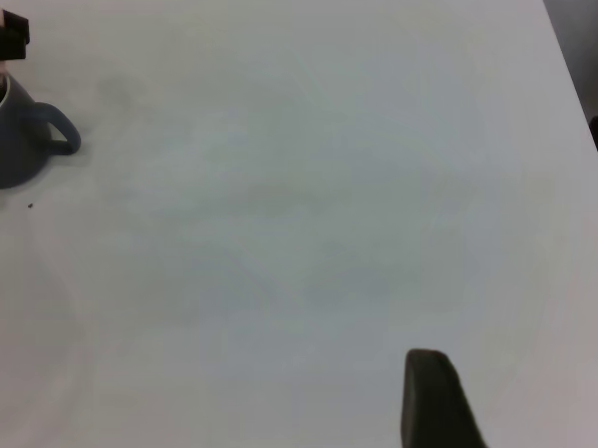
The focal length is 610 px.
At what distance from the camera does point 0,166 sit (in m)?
0.515

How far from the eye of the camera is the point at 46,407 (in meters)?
0.453

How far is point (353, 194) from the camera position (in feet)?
1.807

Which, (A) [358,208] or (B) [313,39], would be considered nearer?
(A) [358,208]

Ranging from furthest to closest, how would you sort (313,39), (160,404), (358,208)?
(313,39) → (358,208) → (160,404)

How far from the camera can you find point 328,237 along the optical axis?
1.737 feet

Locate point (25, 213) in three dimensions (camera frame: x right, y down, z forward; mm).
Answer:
(-240, -9, 535)

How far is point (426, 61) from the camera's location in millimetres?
633

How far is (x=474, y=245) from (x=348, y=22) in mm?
284

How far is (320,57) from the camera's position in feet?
2.076

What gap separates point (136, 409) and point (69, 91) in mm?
326

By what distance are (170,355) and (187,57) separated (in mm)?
316

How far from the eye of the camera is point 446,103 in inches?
23.82

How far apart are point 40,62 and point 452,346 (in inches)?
18.99

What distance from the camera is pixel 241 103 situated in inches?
23.73

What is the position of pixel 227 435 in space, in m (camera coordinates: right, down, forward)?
(-0.052, 0.154, 0.445)

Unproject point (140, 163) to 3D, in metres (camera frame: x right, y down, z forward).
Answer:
(-0.146, -0.056, 0.564)

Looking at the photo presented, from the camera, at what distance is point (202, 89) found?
61.1cm

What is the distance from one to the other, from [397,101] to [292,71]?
4.37 inches

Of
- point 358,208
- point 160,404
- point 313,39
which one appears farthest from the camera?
point 313,39

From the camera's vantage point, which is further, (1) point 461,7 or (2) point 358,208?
(1) point 461,7

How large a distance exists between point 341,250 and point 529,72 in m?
0.284

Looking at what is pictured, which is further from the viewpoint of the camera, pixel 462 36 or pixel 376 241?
pixel 462 36
